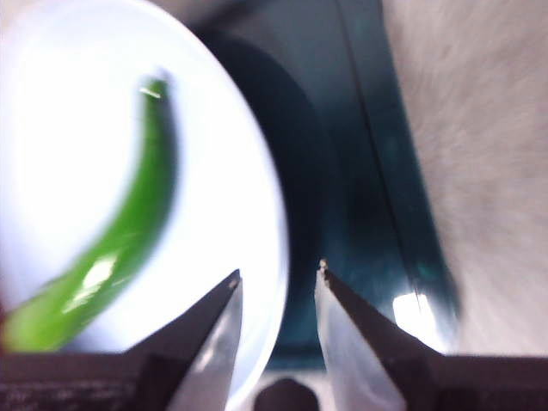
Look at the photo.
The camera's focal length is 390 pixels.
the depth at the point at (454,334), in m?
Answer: 0.143 m.
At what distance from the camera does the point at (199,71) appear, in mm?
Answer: 178 mm.
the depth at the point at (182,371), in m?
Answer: 0.073 m.
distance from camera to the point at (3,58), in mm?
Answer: 242 mm.
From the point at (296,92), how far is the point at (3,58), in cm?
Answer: 20.0 cm.
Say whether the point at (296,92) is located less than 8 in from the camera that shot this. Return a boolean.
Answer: True
